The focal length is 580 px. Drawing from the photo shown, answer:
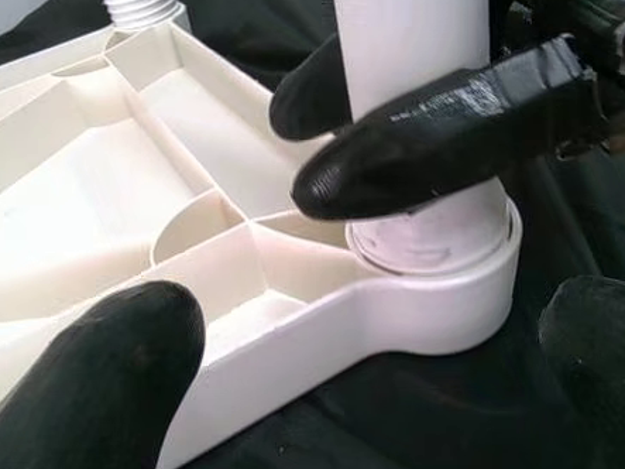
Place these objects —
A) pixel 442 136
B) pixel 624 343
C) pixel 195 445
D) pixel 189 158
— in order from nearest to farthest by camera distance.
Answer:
pixel 624 343 → pixel 442 136 → pixel 195 445 → pixel 189 158

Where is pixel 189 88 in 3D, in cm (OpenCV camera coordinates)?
(-5.5, -6.6, 26.8)

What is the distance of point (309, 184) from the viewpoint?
0.11 metres

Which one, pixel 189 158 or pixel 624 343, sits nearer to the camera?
pixel 624 343

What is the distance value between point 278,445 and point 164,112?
0.564 ft

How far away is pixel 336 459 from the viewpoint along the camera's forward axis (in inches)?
4.89

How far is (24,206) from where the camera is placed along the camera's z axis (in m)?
0.22

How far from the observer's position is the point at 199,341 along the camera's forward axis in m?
0.10

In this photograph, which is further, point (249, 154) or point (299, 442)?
point (249, 154)

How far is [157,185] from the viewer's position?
21.4cm

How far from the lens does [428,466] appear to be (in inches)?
4.72

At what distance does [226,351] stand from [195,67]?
0.606 ft

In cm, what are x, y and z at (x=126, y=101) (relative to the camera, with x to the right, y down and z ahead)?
(-7.9, -5.6, 25.0)

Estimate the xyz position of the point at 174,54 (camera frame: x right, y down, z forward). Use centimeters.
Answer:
(-6.6, -8.5, 28.3)

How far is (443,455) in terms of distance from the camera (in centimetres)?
12.1

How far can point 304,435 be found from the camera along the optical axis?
129 mm

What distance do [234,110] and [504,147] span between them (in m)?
0.15

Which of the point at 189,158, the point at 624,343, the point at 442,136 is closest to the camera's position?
the point at 624,343

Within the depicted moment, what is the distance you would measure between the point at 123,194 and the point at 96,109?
0.06 meters

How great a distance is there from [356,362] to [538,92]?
0.07 m

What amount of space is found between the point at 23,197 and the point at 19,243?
0.03 m

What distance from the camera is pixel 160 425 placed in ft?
0.26

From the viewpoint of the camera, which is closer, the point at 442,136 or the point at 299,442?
the point at 442,136
